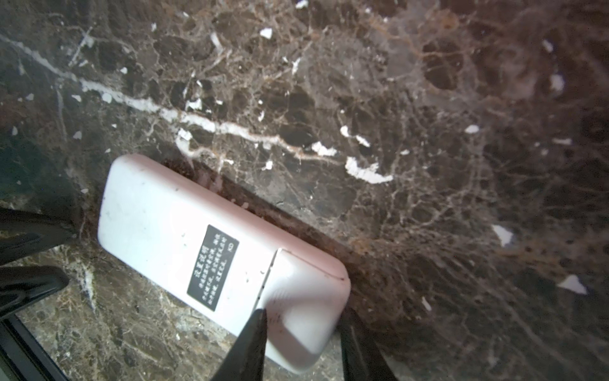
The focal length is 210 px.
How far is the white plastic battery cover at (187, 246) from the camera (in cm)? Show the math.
True span ≈ 13.2 cm
Edges: (102, 201), (335, 326)
Span in the image = √((335 - 102)² + (326 - 201)²) = 264 px
Depth = focal length · true span / span in the image = 210 · 13.2 / 264 = 10.5 cm
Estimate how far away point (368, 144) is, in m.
0.096
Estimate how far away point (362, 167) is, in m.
0.098
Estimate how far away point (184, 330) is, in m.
0.133
